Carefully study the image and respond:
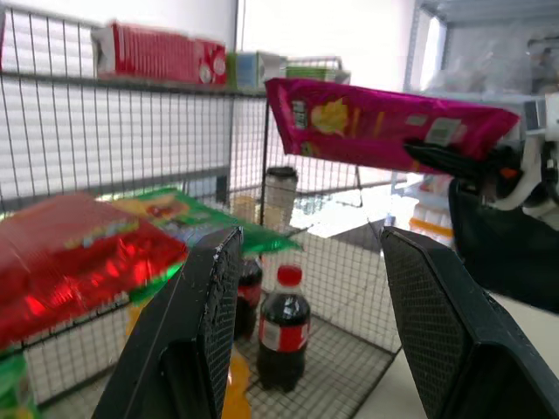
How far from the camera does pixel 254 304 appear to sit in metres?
0.440

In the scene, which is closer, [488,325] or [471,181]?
[488,325]

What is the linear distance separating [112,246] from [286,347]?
0.238m

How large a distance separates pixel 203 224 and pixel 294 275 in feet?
0.406

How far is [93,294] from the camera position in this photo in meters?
0.170

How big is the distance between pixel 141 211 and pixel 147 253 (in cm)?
12.9

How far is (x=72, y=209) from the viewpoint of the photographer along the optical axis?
0.789 ft

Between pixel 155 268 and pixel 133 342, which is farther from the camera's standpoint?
pixel 155 268

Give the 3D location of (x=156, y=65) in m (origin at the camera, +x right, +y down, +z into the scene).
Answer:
(-0.106, -0.124, 0.292)

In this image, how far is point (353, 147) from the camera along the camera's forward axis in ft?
1.225

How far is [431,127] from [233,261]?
0.995 ft

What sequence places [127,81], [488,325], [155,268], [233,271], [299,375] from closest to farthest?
[488,325]
[233,271]
[155,268]
[127,81]
[299,375]

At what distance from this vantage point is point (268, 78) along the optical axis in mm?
360

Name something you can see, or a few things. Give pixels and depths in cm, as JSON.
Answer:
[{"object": "flat magenta-pink crisp bag", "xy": [376, 127], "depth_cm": 34.9}]

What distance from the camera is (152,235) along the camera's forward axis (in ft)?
0.682

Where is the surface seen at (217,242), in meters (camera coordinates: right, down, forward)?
(-0.016, 0.008, 0.084)

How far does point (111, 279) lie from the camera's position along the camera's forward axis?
0.583 ft

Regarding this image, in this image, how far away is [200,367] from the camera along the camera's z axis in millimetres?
63
